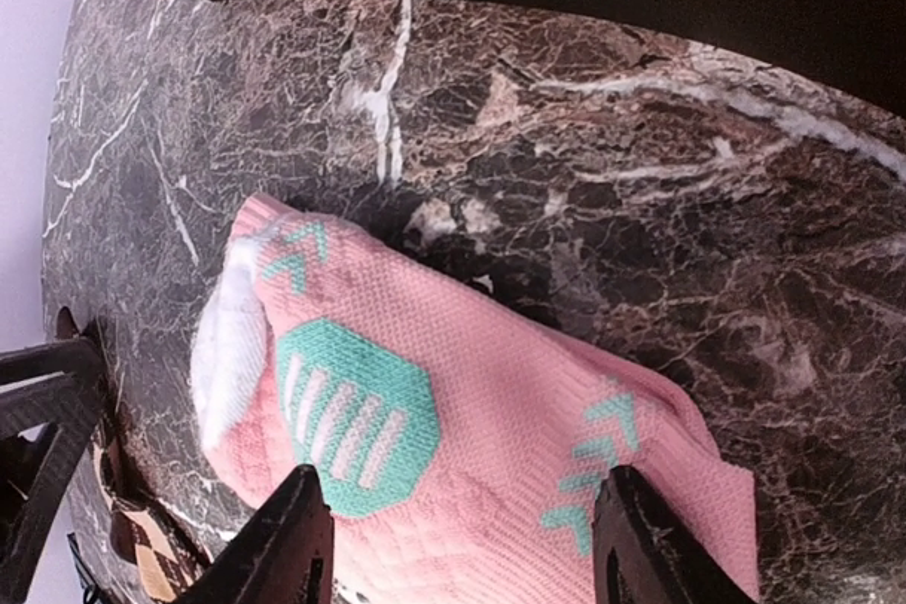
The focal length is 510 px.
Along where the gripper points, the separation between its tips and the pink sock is 27mm.
